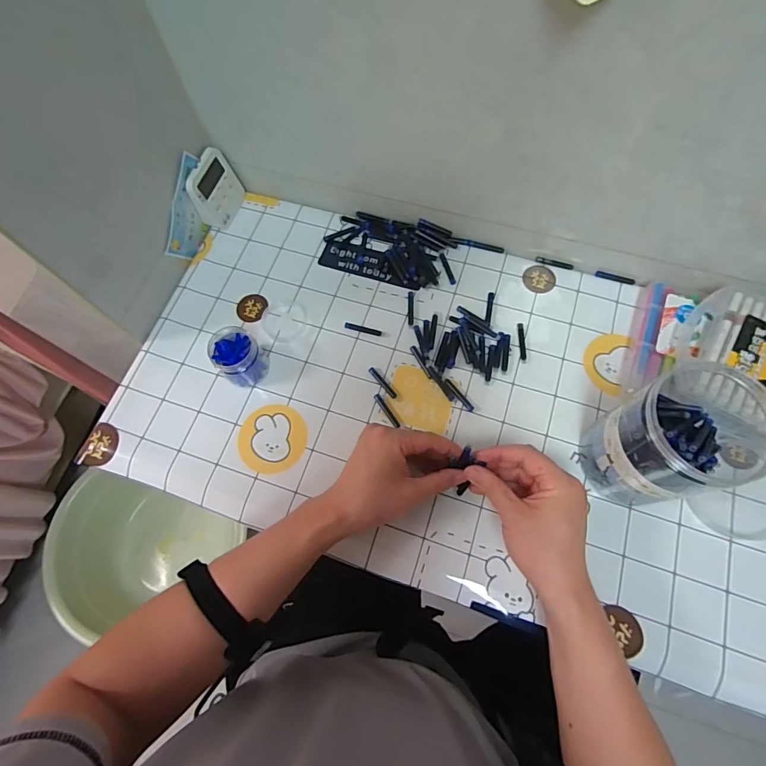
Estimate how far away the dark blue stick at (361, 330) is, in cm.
54.0
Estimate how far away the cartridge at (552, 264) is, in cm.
56.0
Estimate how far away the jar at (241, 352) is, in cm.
49.8
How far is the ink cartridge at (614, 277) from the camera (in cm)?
55.5
